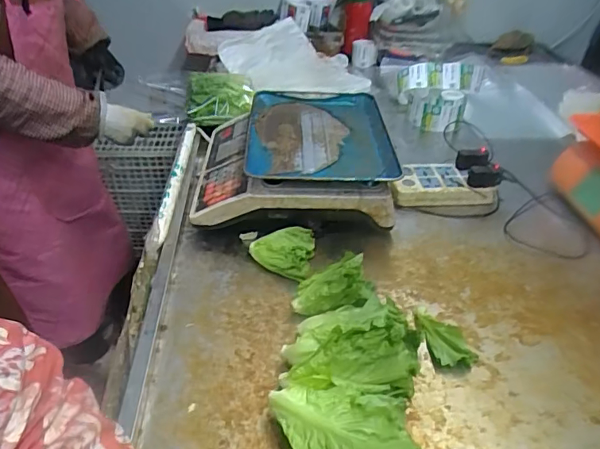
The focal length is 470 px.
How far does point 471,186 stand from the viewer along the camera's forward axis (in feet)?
2.709

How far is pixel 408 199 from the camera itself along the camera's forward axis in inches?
32.21

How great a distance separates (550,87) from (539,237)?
88.2cm

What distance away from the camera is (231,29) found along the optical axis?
138.3 cm

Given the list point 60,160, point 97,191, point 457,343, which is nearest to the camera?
point 457,343

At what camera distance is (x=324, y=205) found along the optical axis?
70.7cm

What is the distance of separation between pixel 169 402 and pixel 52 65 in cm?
72.2

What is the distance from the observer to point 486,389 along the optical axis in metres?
0.533

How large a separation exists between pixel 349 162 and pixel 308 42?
76.5 centimetres

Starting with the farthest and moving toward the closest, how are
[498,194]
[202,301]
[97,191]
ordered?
[97,191] > [498,194] > [202,301]

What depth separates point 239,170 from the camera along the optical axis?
772mm

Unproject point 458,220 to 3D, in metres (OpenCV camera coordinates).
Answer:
(0.272, -0.006, 0.810)

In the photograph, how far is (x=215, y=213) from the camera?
712mm

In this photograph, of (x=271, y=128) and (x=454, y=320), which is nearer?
(x=454, y=320)

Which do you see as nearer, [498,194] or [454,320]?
[454,320]

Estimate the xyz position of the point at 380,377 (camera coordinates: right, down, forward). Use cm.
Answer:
(8.3, 15.8, 48.4)

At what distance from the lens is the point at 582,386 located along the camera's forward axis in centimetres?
54.0

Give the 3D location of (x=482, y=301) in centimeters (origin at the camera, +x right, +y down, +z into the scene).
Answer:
(25.0, 10.6, 64.1)

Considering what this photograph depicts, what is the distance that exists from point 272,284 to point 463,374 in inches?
10.74

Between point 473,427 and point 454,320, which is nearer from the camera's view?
point 473,427

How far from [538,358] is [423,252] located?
213 mm

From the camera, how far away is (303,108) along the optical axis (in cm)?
89.8

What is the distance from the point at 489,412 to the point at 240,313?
1.031 feet
